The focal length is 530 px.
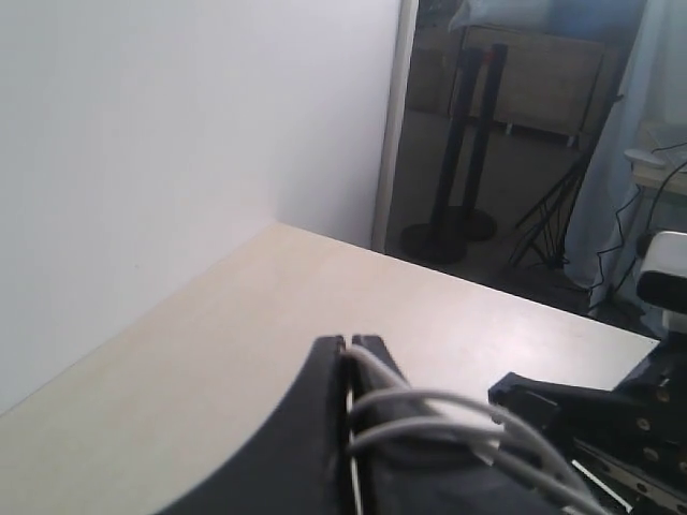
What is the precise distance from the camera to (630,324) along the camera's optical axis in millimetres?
1806

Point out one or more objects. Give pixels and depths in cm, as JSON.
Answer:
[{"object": "pale tabletop", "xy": [216, 355], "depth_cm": 67.3}]

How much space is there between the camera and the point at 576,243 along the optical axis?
2.194 m

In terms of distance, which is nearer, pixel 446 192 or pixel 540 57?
pixel 446 192

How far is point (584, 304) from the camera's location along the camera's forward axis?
2.124 metres

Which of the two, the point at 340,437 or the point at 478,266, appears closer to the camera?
the point at 340,437

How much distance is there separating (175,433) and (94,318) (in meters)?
0.188

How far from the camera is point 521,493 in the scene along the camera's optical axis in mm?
62

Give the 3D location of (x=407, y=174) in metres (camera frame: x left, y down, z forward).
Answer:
(-0.407, -0.366, 3.261)

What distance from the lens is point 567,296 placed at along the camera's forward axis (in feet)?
7.134

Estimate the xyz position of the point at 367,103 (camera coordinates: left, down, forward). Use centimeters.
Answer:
(-6.2, -30.9, 125.6)

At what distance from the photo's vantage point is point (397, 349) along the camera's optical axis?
2.329 ft

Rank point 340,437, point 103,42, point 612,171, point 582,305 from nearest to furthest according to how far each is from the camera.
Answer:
point 340,437 < point 103,42 < point 612,171 < point 582,305

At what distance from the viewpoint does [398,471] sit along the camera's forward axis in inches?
2.64

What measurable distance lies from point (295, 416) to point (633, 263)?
1785 millimetres

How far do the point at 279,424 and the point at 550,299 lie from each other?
2243mm

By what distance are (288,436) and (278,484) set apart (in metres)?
0.013

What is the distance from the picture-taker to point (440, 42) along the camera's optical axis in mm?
3561
